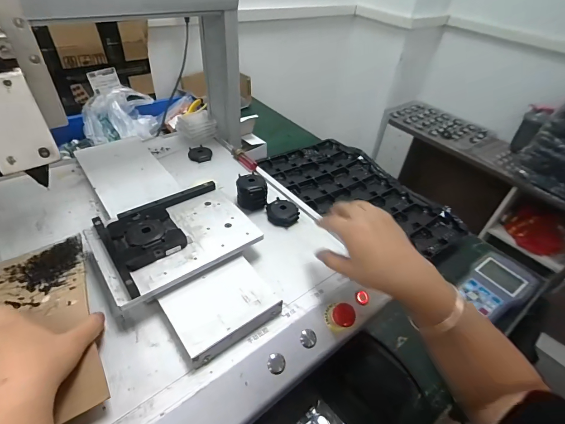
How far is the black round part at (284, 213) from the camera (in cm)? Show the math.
Edges: (266, 213), (299, 213)
Physical size ≈ 5.7 cm
Size in pixels = 299 - 266 = 33 px
Focal length ≈ 320 px
Distance from the camera = focal length * physical size / size in pixels = 320 * 5.7 / 33 = 55.3 cm
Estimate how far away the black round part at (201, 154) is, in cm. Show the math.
Edges: (187, 154), (212, 154)
Physical size ≈ 5.2 cm
Size in pixels = 212 - 187 = 25 px
Distance from the camera = focal length * physical size / size in pixels = 320 * 5.2 / 25 = 66.6 cm
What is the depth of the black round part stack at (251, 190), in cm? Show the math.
Edges: (252, 173), (252, 211)
Physical size ≈ 6.6 cm
Size in pixels = 211 - 173 = 38 px
Distance from the camera = focal length * physical size / size in pixels = 320 * 6.6 / 38 = 55.6 cm
